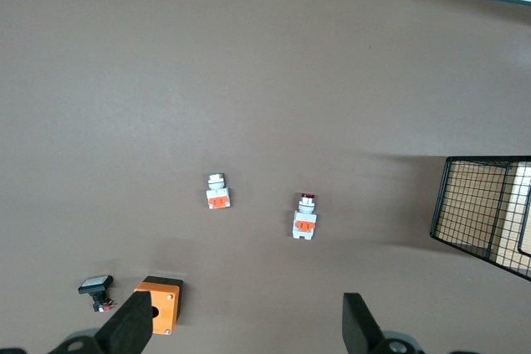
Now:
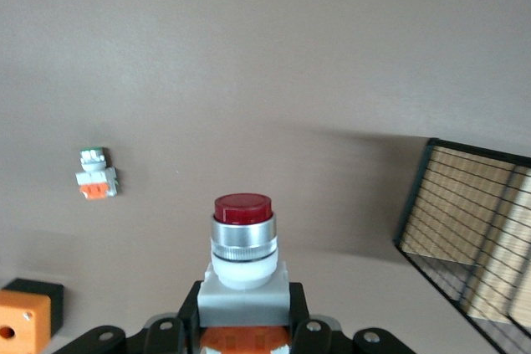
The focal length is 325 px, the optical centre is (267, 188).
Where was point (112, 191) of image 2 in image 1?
[228, 203]
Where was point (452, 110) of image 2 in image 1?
[461, 137]
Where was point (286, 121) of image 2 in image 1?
[348, 150]
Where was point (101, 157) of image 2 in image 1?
[222, 179]
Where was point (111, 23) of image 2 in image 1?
[232, 91]
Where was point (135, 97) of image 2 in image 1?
[245, 138]
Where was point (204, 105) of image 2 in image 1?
[292, 142]
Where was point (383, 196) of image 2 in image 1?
[419, 200]
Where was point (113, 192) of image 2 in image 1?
[229, 204]
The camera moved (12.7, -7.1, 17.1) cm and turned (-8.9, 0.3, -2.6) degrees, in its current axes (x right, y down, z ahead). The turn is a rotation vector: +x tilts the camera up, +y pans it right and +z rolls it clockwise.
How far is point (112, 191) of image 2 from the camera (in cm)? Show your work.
Same point in image 1: (228, 203)
Lens distortion: small
Without the rotation = (228, 203) rotated by (8.9, -0.3, 2.6) degrees = (227, 151)
Disparity in x = 227 − 112 = 115 px
Pixels from centre = 227 − 267 = -40 px
Depth = (focal length × move right − pixels from centre × move ahead) / disparity = (325 × 12.7 − (-40) × 17.1) / 115 = (4127.5 − (-684)) / 115 = 4811.5 / 115 = 41.8 cm
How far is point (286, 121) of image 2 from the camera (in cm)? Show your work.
Same point in image 1: (348, 150)
Lens distortion: small
Without the rotation = (348, 150) rotated by (8.9, -0.3, 2.6) degrees = (351, 101)
Disparity in x = 351 − 286 = 65 px
Pixels from centre = 351 − 267 = 84 px
Depth = (focal length × move right − pixels from centre × move ahead) / disparity = (325 × 12.7 − 84 × 17.1) / 65 = (4127.5 − 1436.4) / 65 = 2691.1 / 65 = 41.4 cm
